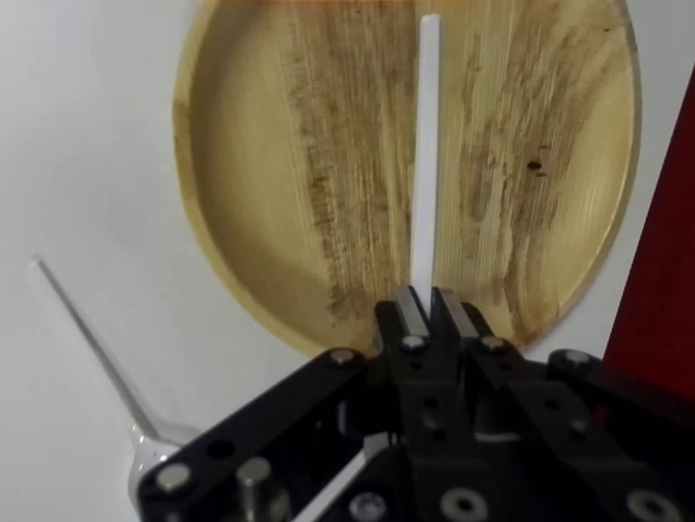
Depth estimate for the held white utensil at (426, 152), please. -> About 16.6 cm.
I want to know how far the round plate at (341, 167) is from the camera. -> About 26.4 cm.
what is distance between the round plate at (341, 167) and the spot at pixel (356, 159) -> About 1.0 cm.
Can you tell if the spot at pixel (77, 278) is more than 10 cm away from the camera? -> Yep.
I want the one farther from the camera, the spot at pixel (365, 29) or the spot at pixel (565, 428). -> The spot at pixel (365, 29).
